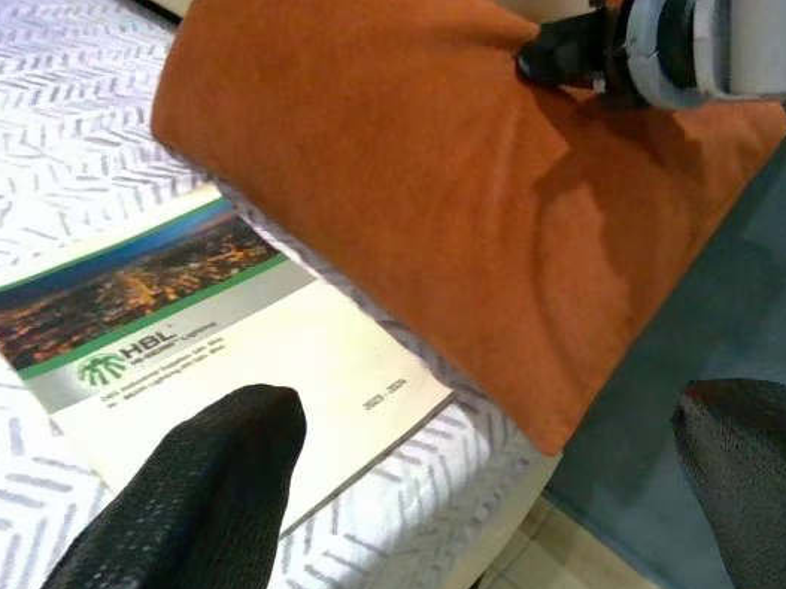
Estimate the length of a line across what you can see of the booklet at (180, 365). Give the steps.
Physical size ≈ 19.8 cm
Endpoints: (81, 450), (298, 266)
Size in the image = √((298 - 81)² + (450 - 266)²) = 285 px
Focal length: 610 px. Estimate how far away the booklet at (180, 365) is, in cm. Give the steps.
Distance = focal length × physical size / size in the image = 610 × 19.8 / 285 = 42.4 cm
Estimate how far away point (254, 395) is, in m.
0.092
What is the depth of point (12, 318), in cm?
38.2
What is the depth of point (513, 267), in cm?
36.6
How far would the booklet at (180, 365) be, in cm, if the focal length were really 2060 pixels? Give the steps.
Distance = focal length × physical size / size in the image = 2060 × 19.8 / 285 = 143.1 cm
